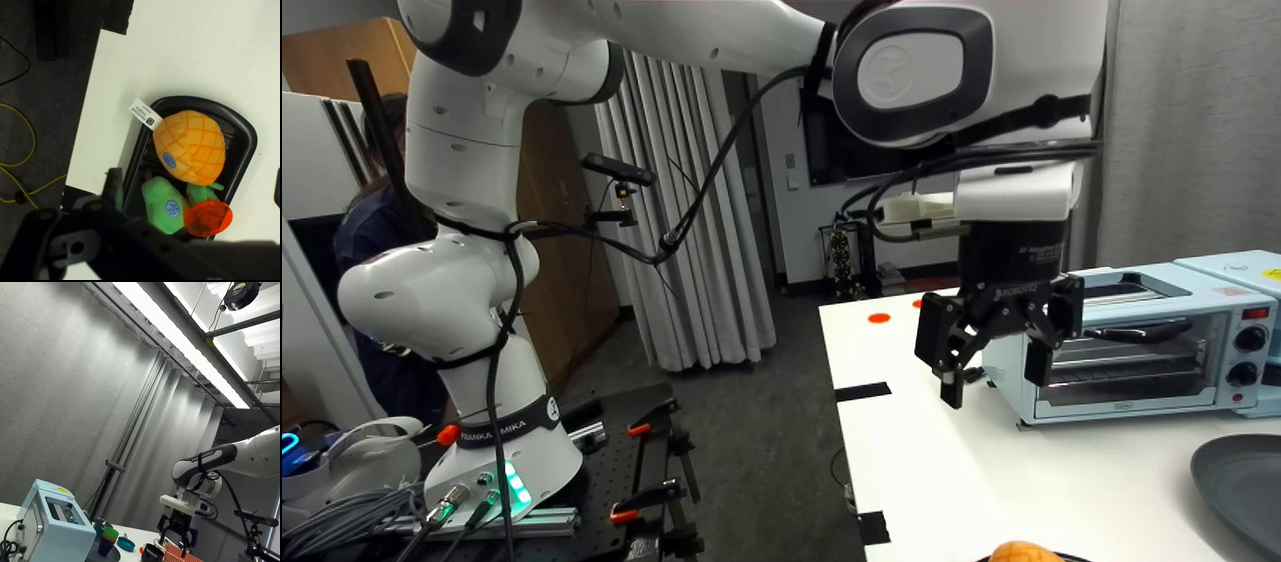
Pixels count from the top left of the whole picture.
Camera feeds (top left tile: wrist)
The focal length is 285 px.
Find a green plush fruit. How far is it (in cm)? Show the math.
Location: (163, 204)
Endpoints: (145, 209), (185, 201)
Size in pixels = sqrt((185 - 145)^2 + (209 - 201)^2) = 41 px
Actual size: about 5.5 cm
Depth = focal length * actual size / size in pixels = 285 * 5.5 / 41 = 38.2 cm
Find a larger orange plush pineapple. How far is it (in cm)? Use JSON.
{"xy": [192, 147], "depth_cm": 31.6}
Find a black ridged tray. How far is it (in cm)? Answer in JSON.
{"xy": [247, 136], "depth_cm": 37.2}
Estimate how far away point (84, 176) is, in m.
0.434
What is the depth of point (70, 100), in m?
1.220
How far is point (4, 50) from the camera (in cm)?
113.3
